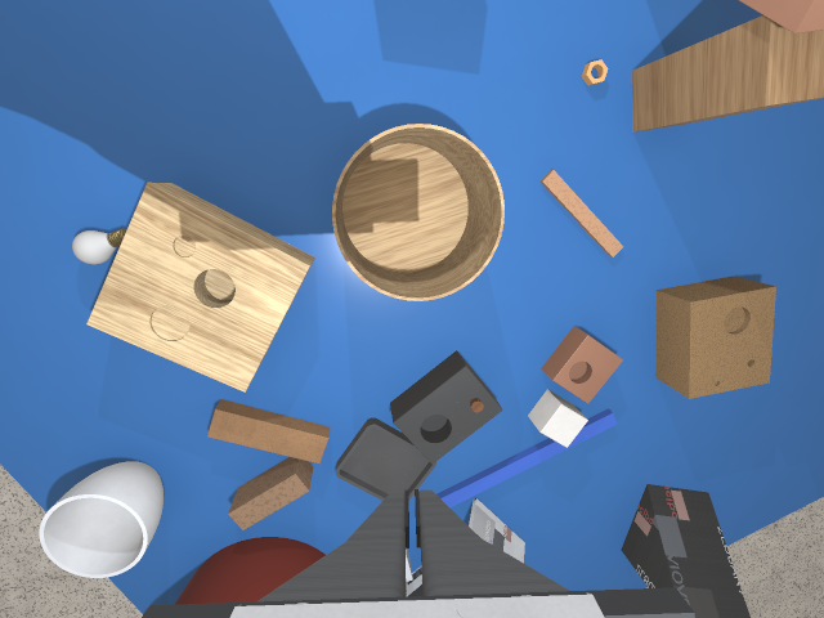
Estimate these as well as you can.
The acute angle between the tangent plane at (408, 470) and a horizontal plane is 0°.
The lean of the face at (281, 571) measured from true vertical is 9°.
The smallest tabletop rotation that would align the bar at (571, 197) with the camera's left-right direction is 43°.
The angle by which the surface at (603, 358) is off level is 0°.
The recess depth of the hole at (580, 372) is 1.2 cm.
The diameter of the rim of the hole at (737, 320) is 2.9 cm.
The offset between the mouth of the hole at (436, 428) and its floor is 2.4 cm.
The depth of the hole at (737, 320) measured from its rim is 0.7 cm.
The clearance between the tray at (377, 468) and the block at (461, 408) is 0.5 cm.
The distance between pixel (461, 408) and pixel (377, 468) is 13.3 cm.
